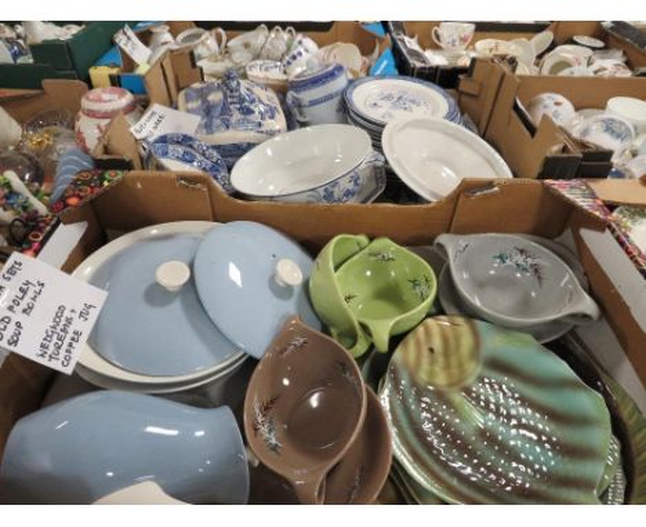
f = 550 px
Operator: How much length does the white ceramic bowl at pixel (515, 280) have, in cm?
Robot: 20.1
Operator: Which object lies further away from the lens, the blue and white soup bowl at pixel (312, 167) or the brown ceramic dish at pixel (304, 407)?
Robot: blue and white soup bowl
Operator: Determine the physical width of the brown ceramic dish at pixel (304, 407). [cm]
Robot: 11.4
Operator: Sanity check: how long is the brown ceramic dish at pixel (304, 407) really, in cm?
Robot: 16.6
Operator: Is the green swirled plate at pixel (493, 415) more than 39 cm in width? Return a boolean.
Robot: False
Operator: What depth does the camera see the green swirled plate at pixel (493, 415) at, in cm?
Robot: 54.4
Operator: What's the z-distance of the white ceramic bowl at pixel (515, 280) from the camera, in cm?
Robot: 63.6
